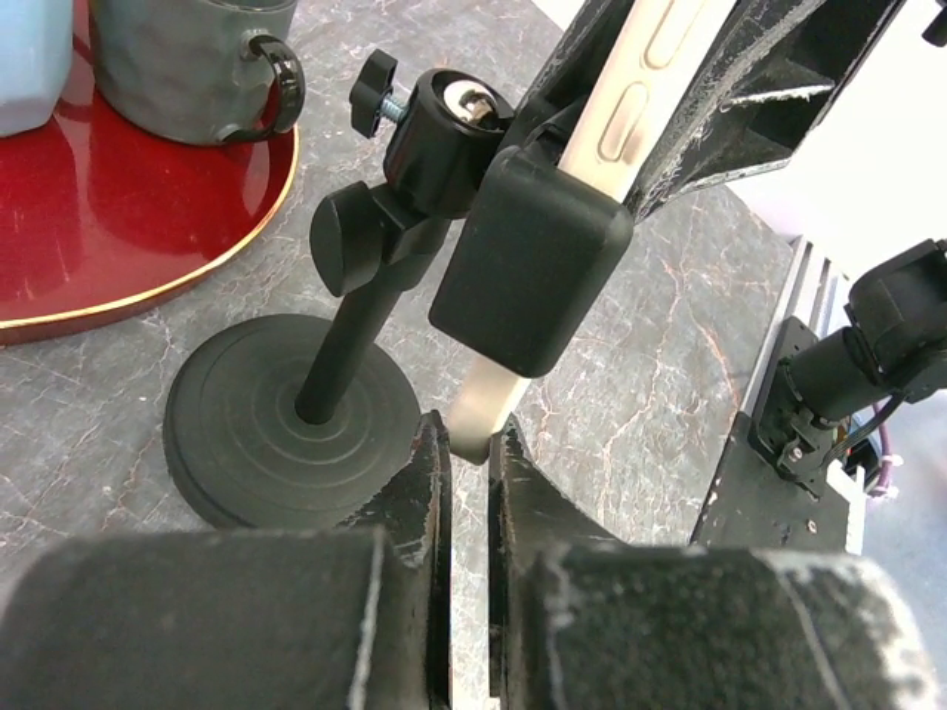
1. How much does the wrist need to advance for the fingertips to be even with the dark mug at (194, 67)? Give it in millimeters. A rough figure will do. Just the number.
197
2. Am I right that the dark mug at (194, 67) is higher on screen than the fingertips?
yes
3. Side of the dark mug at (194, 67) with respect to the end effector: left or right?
left
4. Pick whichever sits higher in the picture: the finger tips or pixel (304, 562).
the finger tips
